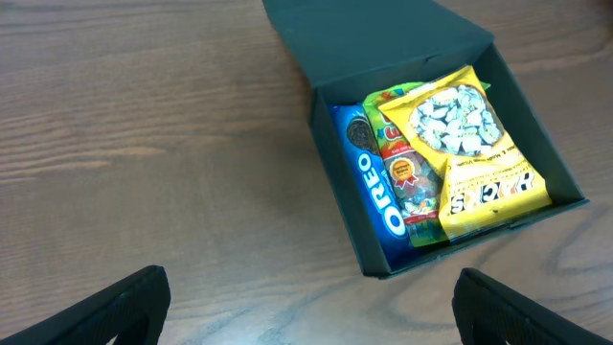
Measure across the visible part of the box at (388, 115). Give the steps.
Physical size ~ 21.0 cm
Edges: (316, 142), (510, 71)
Size in the image = sqrt((510 - 316)**2 + (142 - 71)**2) = 207 px
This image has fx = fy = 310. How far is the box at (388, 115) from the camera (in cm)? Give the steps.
Distance = focal length * physical size / size in the image = 310 * 21.0 / 207 = 31.4 cm
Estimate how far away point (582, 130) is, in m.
0.39
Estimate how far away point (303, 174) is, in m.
0.35
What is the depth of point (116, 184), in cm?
33.4
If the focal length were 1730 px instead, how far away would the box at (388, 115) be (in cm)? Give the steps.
Distance = focal length * physical size / size in the image = 1730 * 21.0 / 207 = 175.5 cm
